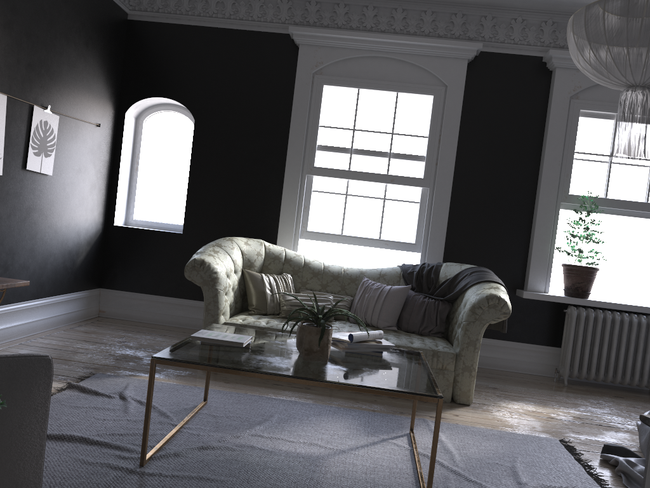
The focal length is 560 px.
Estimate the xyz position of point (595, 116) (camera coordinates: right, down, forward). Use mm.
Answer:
(2893, -1484, 6027)

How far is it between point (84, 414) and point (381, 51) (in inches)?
184

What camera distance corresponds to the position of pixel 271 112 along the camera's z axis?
6.40m

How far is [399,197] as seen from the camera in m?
6.28

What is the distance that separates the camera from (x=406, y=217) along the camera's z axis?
20.6 ft

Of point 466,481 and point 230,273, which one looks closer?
point 466,481

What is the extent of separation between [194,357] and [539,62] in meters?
5.15

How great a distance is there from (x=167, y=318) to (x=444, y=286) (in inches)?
127

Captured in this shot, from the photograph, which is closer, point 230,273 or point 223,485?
point 223,485

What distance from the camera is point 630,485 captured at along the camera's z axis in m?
3.33

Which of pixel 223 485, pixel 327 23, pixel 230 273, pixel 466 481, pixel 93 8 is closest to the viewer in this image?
pixel 223 485

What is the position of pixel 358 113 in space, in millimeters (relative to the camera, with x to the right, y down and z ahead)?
(376, -1569, 6232)

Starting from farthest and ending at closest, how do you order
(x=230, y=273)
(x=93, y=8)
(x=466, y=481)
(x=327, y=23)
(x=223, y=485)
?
1. (x=327, y=23)
2. (x=93, y=8)
3. (x=230, y=273)
4. (x=466, y=481)
5. (x=223, y=485)

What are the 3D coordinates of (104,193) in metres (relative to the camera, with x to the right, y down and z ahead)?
(-2.53, -0.71, 6.46)

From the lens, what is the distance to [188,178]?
22.5 feet

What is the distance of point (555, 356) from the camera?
6190 millimetres

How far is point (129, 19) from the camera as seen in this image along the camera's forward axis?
6.50 metres

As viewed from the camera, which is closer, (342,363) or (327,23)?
(342,363)

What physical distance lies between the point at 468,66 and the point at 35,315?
5154 millimetres

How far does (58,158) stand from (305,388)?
3268 mm

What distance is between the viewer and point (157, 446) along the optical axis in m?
3.03

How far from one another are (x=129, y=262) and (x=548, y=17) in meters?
5.40

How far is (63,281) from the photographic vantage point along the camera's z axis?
5.82 meters
